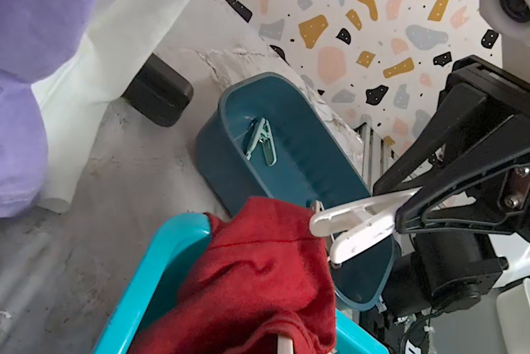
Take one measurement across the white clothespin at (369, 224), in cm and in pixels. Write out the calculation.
Real span ≈ 2.2 cm
Opposite edges: (360, 200), (376, 243)
Span in pixels = √((376 − 360)² + (243 − 200)²) = 46 px
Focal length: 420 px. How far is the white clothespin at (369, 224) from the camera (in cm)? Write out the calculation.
Distance = focal length × real span / span in pixels = 420 × 2.2 / 46 = 20.1 cm
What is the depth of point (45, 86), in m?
0.288
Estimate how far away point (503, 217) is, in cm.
23.5
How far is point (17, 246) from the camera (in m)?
0.277
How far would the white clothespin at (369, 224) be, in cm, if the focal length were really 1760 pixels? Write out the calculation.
Distance = focal length × real span / span in pixels = 1760 × 2.2 / 46 = 84.2 cm
